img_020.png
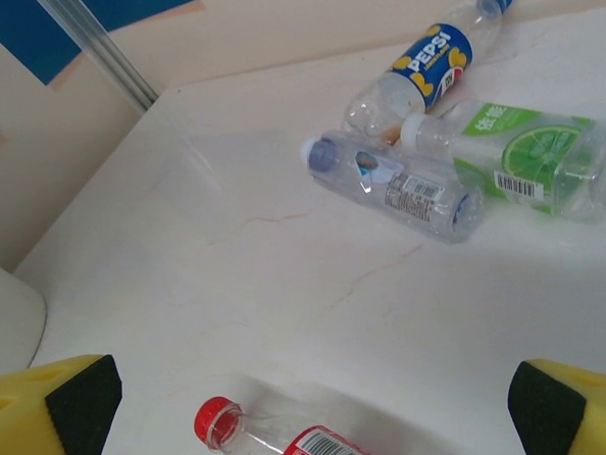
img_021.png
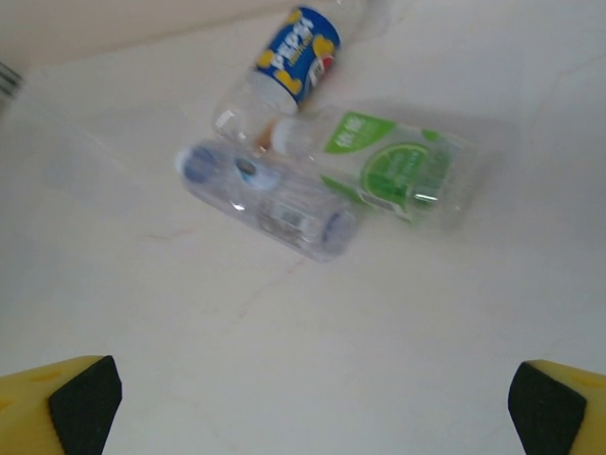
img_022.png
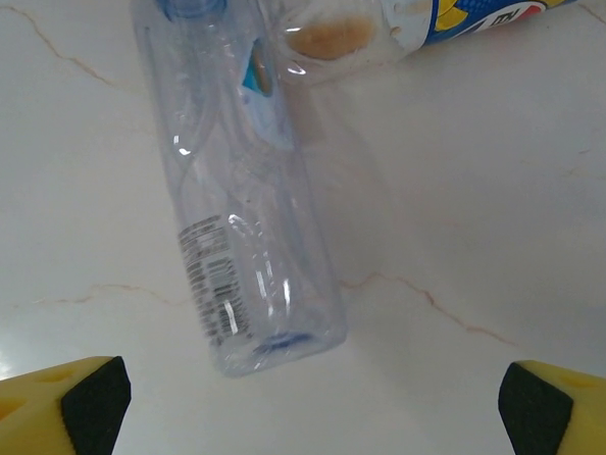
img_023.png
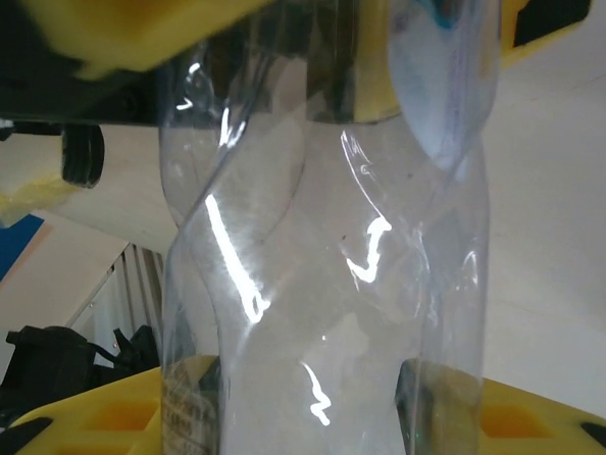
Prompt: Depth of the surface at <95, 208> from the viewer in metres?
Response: 0.362

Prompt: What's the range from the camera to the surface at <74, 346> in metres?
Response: 0.370

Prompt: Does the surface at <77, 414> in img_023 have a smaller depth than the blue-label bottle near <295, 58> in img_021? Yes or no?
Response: yes

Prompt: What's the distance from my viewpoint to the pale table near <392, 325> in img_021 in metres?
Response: 0.278

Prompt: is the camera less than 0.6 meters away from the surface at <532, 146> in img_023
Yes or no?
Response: yes

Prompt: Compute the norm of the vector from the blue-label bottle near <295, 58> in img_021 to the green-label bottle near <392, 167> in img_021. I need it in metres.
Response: 0.155

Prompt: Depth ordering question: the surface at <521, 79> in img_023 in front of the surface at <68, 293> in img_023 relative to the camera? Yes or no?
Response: yes

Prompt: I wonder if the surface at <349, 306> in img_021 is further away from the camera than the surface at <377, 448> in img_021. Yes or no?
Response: yes

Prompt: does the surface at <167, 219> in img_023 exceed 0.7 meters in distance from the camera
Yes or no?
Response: no

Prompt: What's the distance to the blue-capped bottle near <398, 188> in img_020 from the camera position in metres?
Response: 0.298

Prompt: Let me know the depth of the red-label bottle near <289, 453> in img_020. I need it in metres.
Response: 0.206

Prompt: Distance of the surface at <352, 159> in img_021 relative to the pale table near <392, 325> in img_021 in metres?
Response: 0.119

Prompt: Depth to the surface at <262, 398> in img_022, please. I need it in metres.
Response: 0.178

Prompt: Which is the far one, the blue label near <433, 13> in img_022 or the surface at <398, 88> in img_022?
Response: surface at <398, 88> in img_022

